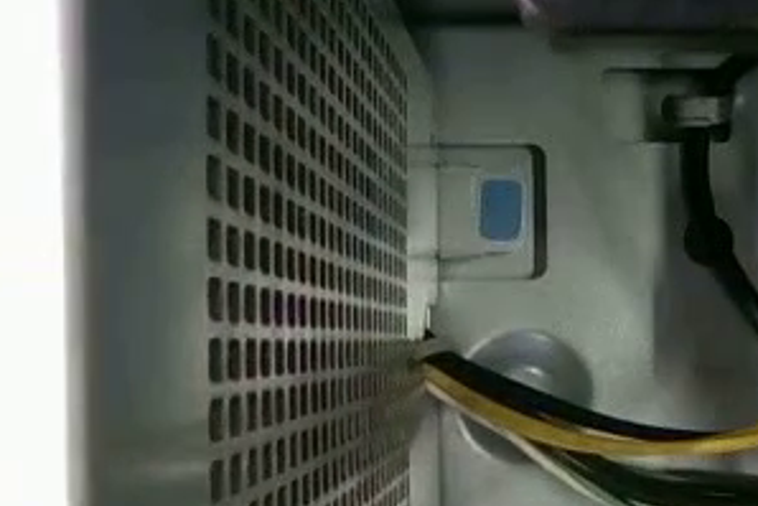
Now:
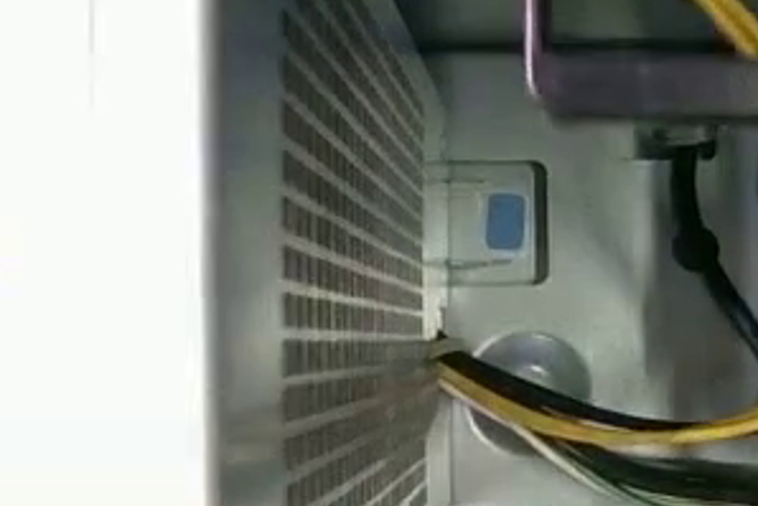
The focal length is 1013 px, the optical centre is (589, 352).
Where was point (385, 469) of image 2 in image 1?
[362, 484]
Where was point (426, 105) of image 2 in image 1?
[410, 77]
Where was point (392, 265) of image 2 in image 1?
[368, 254]
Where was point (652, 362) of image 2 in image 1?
[661, 365]
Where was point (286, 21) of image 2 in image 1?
out of view
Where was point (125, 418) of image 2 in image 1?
out of view
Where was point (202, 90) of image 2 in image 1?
out of view
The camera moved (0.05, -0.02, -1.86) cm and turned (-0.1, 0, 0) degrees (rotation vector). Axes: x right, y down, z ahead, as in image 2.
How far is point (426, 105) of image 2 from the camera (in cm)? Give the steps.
Match in image 1: (410, 77)
Lens distortion: small
Without the rotation = (410, 77) rotated by (0.1, 0, 0) degrees = (410, 75)
Parallax in y = 75 - 105 = -30 px
Pixels from centre = 75 - 352 = -277 px
Depth = (focal length * move down - pixels from centre * move ahead) / parallax = (1013 * (-0.02) - (-277) * (-1.86)) / (-30) = (-20.26 - 515.22) / (-30) = -535.48 / (-30) = 17.8 cm
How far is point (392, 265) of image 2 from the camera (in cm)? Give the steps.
Match in image 1: (368, 254)
Lens distortion: small
Without the rotation = (368, 254) rotated by (0.1, 0, 0) degrees = (368, 252)
Parallax in x = 368 - 392 = -24 px
Pixels from centre = 368 - 589 = -221 px
Depth = (focal length * move right - pixels from centre * move ahead) / parallax = (1013 * 0.05 - (-221) * (-1.86)) / (-24) = (50.65 - 411.06) / (-24) = -360.41 / (-24) = 15.0 cm
